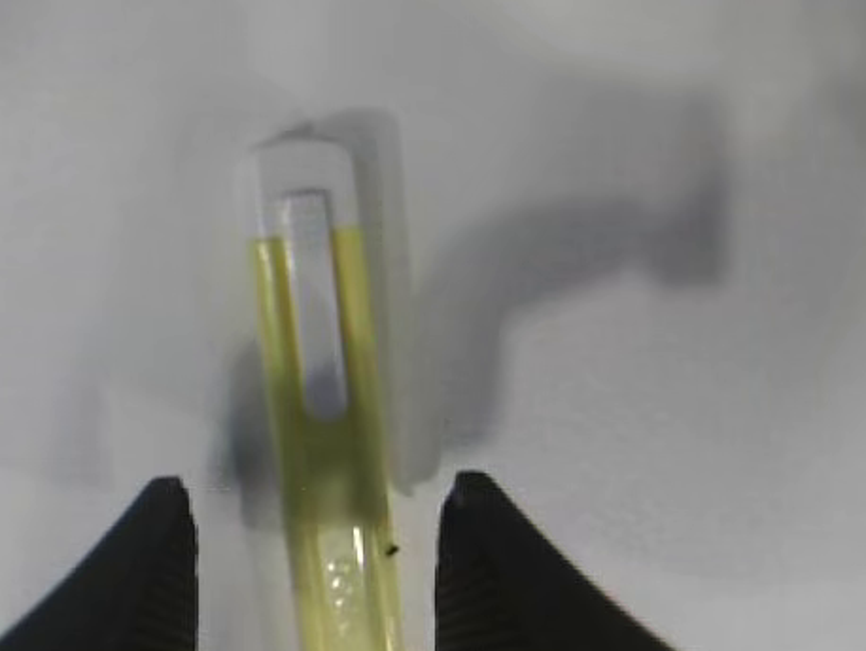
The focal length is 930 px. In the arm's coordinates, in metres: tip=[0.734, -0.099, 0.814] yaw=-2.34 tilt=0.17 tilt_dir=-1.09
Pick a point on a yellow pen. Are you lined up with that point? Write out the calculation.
Yellow pen: at (331, 515)
Where the gripper would land: (305, 459)
Gap right in the picture ≈ 0.004 m
Gap up in the picture ≈ -0.009 m
Picture right, in the arm's axes = (cos(yaw), sin(yaw)) = (cos(-2.34), sin(-2.34)) = (-0.696, -0.718)
Picture up, in the arm's axes = (-sin(yaw), cos(yaw)) = (0.718, -0.696)
Move = gap right · picture right + gap up · picture up = 0.004 · (-0.696, -0.718) + (-0.009) · (0.718, -0.696) = (-0.009, 0.003) m
New position = tip + move = (0.734, -0.099) + (-0.009, 0.003) = (0.725, -0.096) m
Length of the move = √((-0.009)² + 0.003²) = 0.009 m
Lined up (within 0.02 m)? 0.009 < 0.02, so yes
